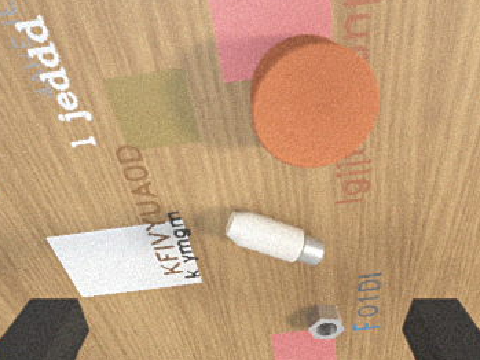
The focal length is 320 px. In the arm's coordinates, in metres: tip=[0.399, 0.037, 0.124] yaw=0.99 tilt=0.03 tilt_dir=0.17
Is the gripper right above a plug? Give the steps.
Plug: pixel (274, 238)
Where the gripper would land: (246, 197)
Offset right in the picture ≈ 0.013 m
Offset up in the picture ≈ -0.012 m
Picture right, in the arm's axes = (cos(yaw), sin(yaw)) = (cos(0.99), sin(0.99)) = (0.549, 0.836)
Picture up, in the arm's axes = (-sin(yaw), cos(yaw)) = (-0.836, 0.549)
Move = offset right × picture right + offset up × picture up = 0.013 × (0.549, 0.836) + (-0.012) × (-0.836, 0.549) = (0.017, 0.004) m
New position = tip + move = (0.399, 0.037) + (0.017, 0.004) = (0.416, 0.041) m
Distance to move = √(0.017² + 0.004²) = 0.017 m
Lined up (within 0.02 m)? 0.017 < 0.02, so yes
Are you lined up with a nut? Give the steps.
Nut: pixel (321, 316)
Where the gripper would land: (246, 197)
Offset right in the picture ≈ 0.044 m
Offset up in the picture ≈ -0.079 m
Picture right, in the arm's axes = (cos(yaw), sin(yaw)) = (cos(0.99), sin(0.99)) = (0.549, 0.836)
Picture up, in the arm's axes = (-sin(yaw), cos(yaw)) = (-0.836, 0.549)
Move = offset right × picture right + offset up × picture up = 0.044 × (0.549, 0.836) + (-0.079) × (-0.836, 0.549) = (0.090, -0.007) m
New position = tip + move = (0.399, 0.037) + (0.090, -0.007) = (0.489, 0.030) m
Distance to move = √(0.090² + (-0.007)²) = 0.090 m
Lined up (within 0.02 m)? 0.090 ≥ 0.02, so no
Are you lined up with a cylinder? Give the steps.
Cylinder: pixel (312, 100)
Where the gripper would land: (246, 197)
Offset right in the picture ≈ 0.021 m
Offset up in the picture ≈ 0.056 m
Picture right, in the arm's axes = (cos(yaw), sin(yaw)) = (cos(0.99), sin(0.99)) = (0.549, 0.836)
Picture up, in the arm's axes = (-sin(yaw), cos(yaw)) = (-0.836, 0.549)
Move = offset right × picture right + offset up × picture up = 0.021 × (0.549, 0.836) + 0.056 × (-0.836, 0.549) = (-0.035, 0.048) m
New position = tip + move = (0.399, 0.037) + (-0.035, 0.048) = (0.364, 0.085) m
Distance to move = √((-0.035)² + 0.048²) = 0.059 m
Lined up (within 0.02 m)? 0.059 ≥ 0.02, so no
